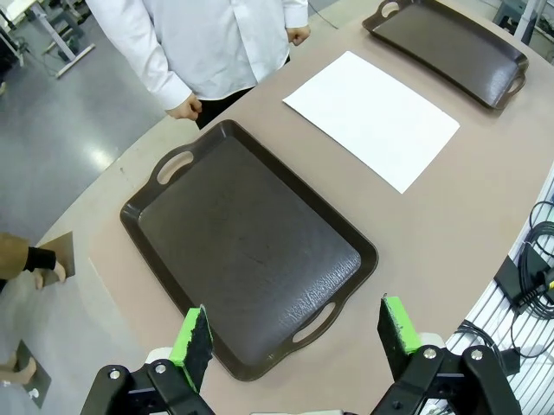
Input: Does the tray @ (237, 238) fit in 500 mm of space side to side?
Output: yes
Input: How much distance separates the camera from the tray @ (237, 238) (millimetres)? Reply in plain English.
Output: About 520 mm.
